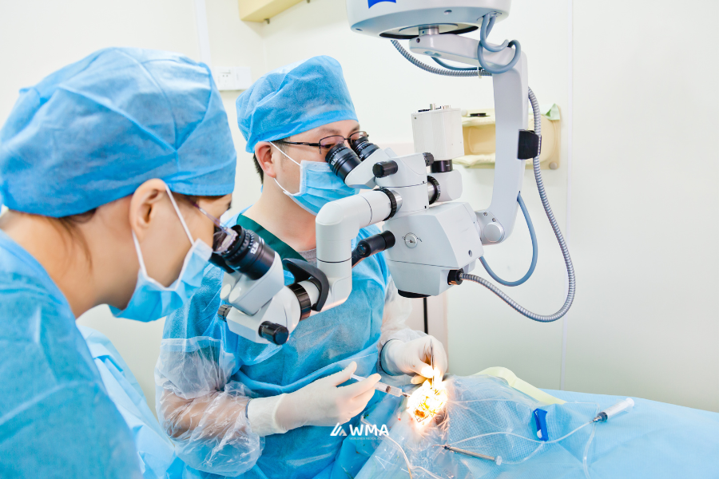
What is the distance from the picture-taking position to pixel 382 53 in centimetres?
200

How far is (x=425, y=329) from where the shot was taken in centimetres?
200

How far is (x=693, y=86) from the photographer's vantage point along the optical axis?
1.18 metres

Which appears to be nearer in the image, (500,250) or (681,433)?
(681,433)

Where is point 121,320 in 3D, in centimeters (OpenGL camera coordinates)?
(-120, -41, -221)

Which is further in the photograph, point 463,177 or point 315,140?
point 463,177

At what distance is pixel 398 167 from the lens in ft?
2.68

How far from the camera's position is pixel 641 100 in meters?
1.28

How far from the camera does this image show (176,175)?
0.65 meters

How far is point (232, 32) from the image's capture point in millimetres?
2553

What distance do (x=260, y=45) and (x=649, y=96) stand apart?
2.17 meters

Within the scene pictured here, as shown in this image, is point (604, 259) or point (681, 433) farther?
point (604, 259)

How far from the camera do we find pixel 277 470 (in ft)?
3.69

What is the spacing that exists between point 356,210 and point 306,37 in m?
1.93

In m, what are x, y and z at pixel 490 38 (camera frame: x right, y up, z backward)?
(0.50, 0.76, -1.67)

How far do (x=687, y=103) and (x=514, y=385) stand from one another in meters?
0.96

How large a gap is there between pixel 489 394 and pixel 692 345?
0.66m

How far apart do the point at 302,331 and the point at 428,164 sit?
21.2 inches

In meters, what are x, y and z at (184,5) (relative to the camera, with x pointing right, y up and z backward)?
(-0.93, 1.24, -2.33)

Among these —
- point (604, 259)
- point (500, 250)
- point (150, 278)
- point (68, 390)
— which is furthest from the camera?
point (500, 250)

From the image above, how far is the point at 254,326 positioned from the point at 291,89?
672 millimetres

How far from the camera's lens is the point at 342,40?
2.15 metres

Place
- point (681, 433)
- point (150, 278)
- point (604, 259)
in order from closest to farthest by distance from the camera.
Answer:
point (150, 278) → point (681, 433) → point (604, 259)
